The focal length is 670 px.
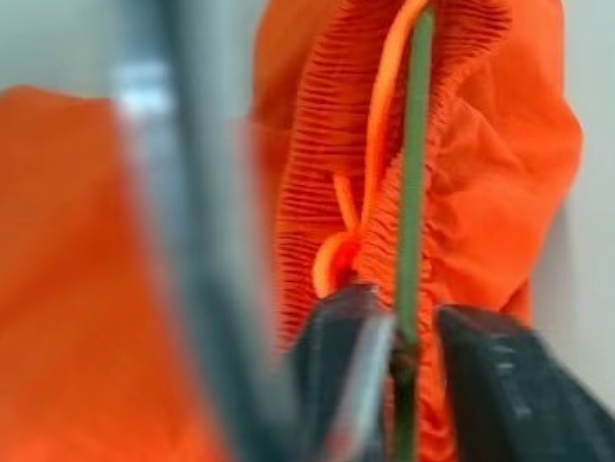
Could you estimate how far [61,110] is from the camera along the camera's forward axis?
28.4cm

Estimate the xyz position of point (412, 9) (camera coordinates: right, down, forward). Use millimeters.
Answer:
(19, -40, 120)

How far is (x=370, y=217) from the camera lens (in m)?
0.120

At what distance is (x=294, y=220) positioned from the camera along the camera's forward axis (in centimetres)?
13.5

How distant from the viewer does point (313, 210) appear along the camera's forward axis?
0.133 m

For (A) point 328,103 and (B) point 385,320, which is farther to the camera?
(A) point 328,103

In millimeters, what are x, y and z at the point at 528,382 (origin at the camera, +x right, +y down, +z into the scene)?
(23, 16, 68)

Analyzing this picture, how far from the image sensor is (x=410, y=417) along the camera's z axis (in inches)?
3.90

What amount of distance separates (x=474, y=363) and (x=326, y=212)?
0.063m

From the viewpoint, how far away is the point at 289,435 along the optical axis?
70 mm

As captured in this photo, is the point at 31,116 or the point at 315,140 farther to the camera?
the point at 31,116

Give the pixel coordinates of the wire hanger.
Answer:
(412, 190)

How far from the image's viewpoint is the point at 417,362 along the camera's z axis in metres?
0.101

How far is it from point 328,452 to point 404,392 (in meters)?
0.034

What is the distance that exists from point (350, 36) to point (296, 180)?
1.17 inches

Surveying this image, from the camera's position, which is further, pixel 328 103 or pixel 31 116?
pixel 31 116

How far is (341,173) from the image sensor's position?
131 millimetres

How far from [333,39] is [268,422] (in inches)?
3.20
